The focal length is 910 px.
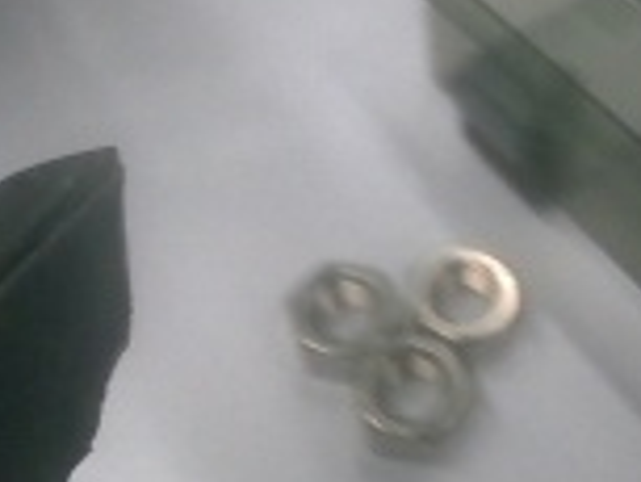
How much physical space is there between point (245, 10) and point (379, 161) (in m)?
0.067

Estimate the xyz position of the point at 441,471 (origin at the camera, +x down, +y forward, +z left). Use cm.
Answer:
(4.3, 17.5, -2.3)

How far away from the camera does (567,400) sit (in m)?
0.179

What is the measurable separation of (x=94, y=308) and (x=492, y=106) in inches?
4.69

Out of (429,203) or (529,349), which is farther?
(429,203)

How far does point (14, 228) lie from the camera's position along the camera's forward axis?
7.6 cm

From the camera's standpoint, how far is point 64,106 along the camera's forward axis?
0.238 m

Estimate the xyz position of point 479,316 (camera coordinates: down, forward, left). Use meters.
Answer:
(0.016, 0.192, -0.034)

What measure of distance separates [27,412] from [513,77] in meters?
0.131

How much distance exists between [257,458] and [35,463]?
108mm

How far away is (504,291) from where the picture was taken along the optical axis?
0.610 feet

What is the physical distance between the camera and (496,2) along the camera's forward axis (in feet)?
0.723

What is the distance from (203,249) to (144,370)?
0.030m

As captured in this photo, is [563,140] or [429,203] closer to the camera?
[563,140]

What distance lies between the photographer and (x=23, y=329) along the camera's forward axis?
0.238 feet

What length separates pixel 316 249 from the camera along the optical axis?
0.671 feet

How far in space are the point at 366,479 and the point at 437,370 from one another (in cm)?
2.6

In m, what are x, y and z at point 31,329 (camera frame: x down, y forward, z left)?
(0.007, 0.074, 0.022)

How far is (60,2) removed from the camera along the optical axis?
0.856 feet

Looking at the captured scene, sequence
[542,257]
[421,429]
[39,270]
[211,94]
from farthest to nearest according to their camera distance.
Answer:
[211,94], [542,257], [421,429], [39,270]

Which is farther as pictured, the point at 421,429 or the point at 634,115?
the point at 634,115

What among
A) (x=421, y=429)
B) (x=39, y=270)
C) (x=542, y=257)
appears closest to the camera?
(x=39, y=270)

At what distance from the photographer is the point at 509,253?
0.650ft
